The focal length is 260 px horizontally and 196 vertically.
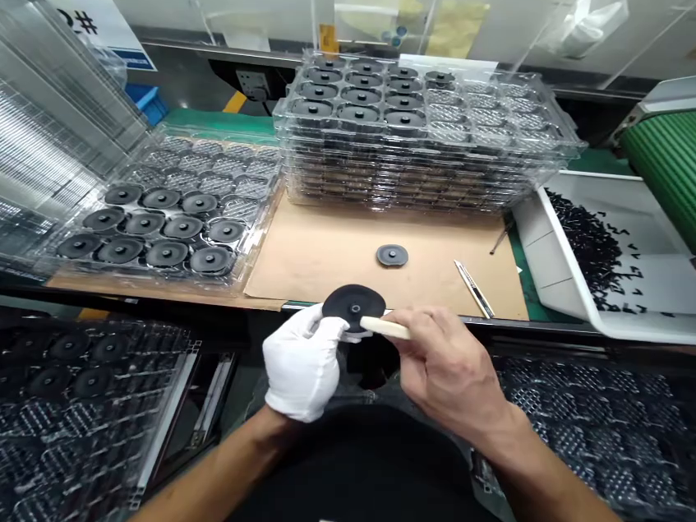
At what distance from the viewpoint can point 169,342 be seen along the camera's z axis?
2.013 ft

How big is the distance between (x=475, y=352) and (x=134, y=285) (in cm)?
54.8

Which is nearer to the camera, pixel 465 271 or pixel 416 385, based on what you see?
pixel 416 385

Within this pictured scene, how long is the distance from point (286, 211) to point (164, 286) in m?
0.288

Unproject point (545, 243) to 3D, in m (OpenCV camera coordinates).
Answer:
(0.368, -0.044, 0.480)

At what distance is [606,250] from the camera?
557mm

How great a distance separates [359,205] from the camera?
575 millimetres

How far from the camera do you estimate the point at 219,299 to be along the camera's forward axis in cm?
46.5

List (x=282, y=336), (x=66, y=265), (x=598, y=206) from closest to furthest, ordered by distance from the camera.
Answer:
(x=282, y=336)
(x=66, y=265)
(x=598, y=206)

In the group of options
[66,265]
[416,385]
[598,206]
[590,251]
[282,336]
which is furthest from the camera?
[598,206]

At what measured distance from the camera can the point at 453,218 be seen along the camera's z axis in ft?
1.938

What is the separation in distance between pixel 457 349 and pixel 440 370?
2.5cm

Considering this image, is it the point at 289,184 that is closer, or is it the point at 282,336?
the point at 282,336

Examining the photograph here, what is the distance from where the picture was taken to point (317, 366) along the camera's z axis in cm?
23.4

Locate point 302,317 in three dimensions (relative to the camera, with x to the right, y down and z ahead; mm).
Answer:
(-44, 73, 263)

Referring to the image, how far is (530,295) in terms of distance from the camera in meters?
0.501

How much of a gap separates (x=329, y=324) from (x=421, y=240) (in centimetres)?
36.3

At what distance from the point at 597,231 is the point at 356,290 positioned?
650mm

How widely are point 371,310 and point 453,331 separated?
0.272 ft

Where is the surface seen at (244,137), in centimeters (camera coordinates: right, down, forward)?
(-24.2, -38.6, 61.3)

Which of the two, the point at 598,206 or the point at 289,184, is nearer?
the point at 289,184

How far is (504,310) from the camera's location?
47.9 centimetres

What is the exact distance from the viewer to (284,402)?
231 millimetres
